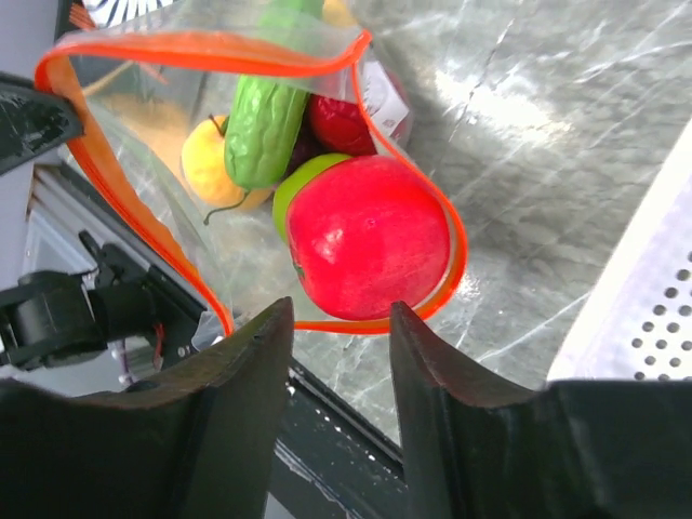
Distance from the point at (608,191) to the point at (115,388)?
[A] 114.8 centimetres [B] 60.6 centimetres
B
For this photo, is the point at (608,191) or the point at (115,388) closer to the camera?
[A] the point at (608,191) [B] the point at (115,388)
A
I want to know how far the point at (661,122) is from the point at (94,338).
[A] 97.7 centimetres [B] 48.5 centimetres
B
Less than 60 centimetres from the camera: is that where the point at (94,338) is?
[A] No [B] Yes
B
